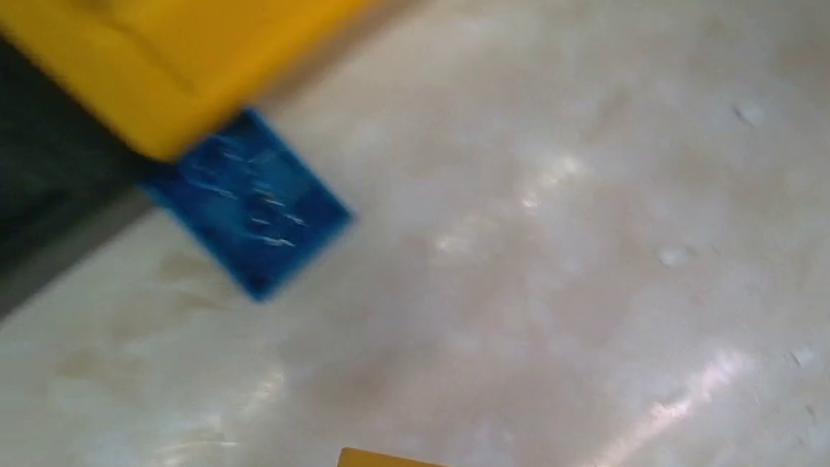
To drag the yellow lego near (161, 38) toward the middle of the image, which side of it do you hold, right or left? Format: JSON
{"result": "right"}

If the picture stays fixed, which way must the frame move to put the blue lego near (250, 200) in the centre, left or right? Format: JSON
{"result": "left"}

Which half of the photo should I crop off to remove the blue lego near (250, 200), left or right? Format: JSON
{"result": "left"}

